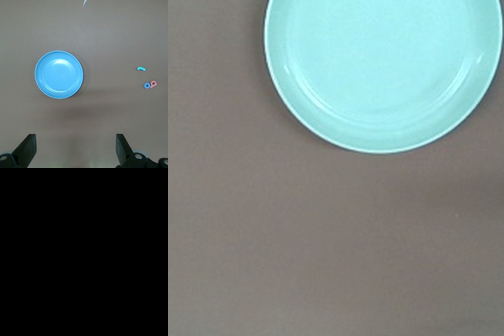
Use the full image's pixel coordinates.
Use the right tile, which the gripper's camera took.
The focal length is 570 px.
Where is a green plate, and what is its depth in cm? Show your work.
Position in the image: (383, 31)
Edges: (264, 32), (503, 32)
Span in pixels = 503 - 264 = 239 px
Physical span: about 19.9 cm
Distance from the camera = focal length * physical span / span in pixels = 570 * 19.9 / 239 = 47.5 cm
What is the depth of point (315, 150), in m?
0.531
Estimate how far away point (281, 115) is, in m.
0.520
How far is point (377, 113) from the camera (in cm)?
51.6
